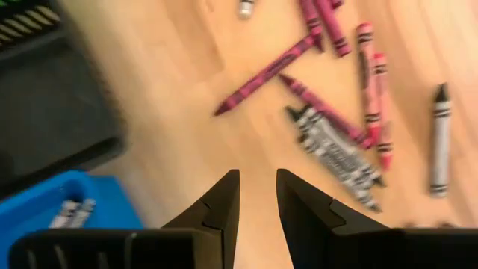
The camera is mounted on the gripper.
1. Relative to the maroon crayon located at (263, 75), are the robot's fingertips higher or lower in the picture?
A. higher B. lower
B.
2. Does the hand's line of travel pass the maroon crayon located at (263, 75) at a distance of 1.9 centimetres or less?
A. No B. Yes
A.
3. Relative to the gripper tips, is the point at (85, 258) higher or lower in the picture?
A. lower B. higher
A.
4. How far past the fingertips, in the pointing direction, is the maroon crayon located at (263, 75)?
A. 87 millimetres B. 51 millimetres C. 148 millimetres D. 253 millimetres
A.
